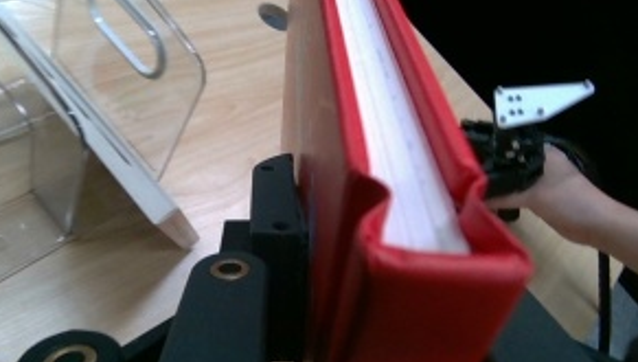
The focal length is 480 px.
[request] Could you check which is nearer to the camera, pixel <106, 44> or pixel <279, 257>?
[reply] Pixel <279, 257>.
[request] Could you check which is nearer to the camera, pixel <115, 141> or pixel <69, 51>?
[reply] Pixel <115, 141>.
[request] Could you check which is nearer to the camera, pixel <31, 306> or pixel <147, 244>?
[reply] Pixel <31, 306>.
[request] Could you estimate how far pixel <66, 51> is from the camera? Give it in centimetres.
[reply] 36.3 centimetres.
